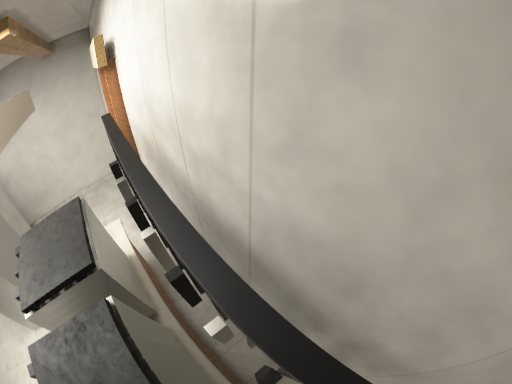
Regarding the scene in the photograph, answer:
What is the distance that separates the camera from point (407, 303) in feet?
0.726

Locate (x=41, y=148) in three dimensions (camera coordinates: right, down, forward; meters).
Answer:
(-3.798, -0.770, 2.126)

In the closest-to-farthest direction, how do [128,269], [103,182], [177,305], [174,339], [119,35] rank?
[119,35], [174,339], [128,269], [177,305], [103,182]

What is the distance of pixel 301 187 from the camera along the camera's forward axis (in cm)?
29.2

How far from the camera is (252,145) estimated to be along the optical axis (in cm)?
32.9

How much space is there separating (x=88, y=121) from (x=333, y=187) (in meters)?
4.159

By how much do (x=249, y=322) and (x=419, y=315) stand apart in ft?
0.900

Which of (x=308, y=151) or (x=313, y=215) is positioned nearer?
(x=308, y=151)

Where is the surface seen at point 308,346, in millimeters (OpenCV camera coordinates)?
(77, 227, 235)

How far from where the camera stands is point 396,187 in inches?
7.11

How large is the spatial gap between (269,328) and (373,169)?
0.849 feet

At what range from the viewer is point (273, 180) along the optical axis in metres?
0.333

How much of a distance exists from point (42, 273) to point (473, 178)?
4.524 feet

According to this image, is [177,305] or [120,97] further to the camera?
[177,305]

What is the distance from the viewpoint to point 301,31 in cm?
16.8

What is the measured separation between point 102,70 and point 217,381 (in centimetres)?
227.4

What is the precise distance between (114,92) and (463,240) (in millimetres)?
1552

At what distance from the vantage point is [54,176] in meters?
2.544

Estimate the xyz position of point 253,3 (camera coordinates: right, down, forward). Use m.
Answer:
(-0.003, -0.237, 0.180)

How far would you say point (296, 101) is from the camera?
22.5cm

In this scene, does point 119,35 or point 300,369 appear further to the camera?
point 119,35

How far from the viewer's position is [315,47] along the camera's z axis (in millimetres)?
169

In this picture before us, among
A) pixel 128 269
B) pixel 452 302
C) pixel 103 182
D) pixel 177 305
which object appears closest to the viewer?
pixel 452 302
